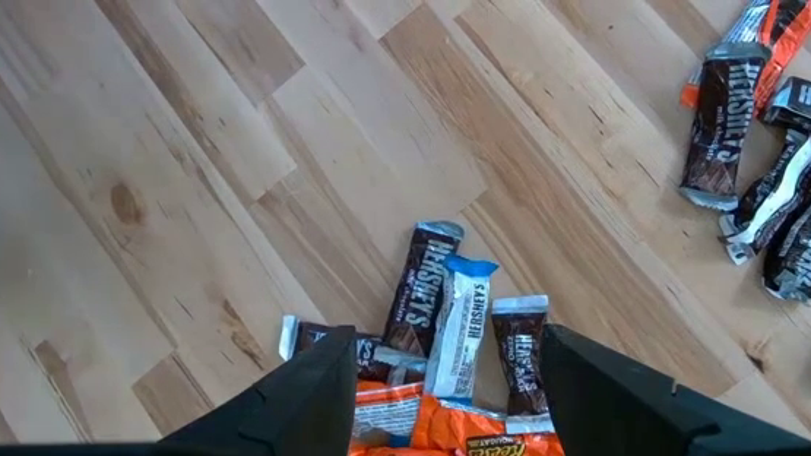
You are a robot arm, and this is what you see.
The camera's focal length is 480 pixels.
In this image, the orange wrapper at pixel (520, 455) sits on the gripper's right.
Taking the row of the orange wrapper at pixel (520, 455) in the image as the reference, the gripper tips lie above it.
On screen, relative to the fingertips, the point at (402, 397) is lower.
